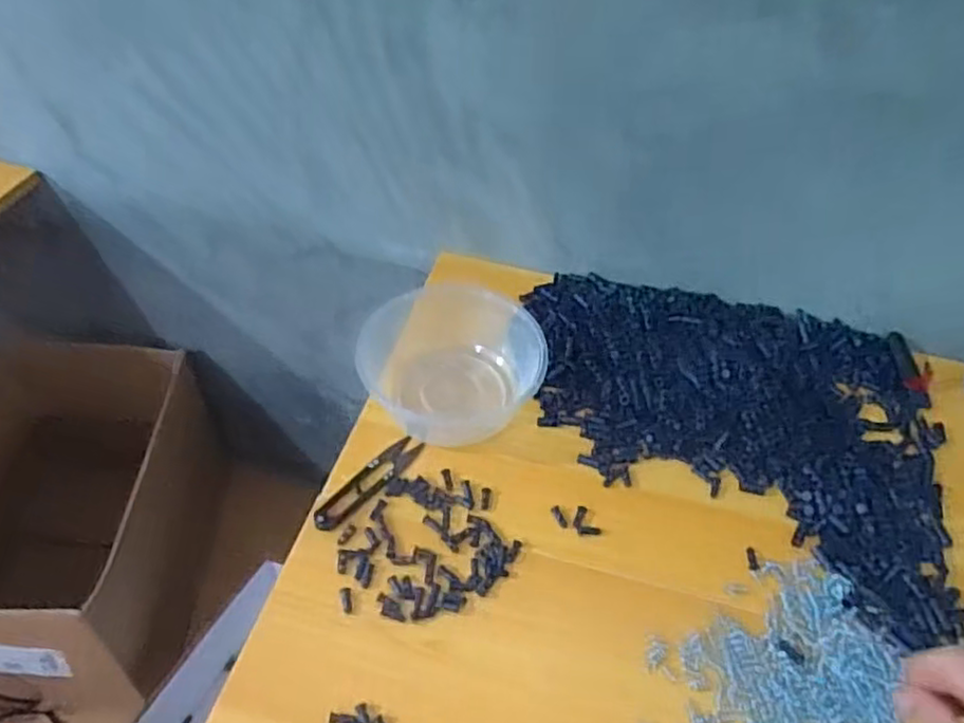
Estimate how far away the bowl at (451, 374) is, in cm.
56.8
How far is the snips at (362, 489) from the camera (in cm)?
53.8
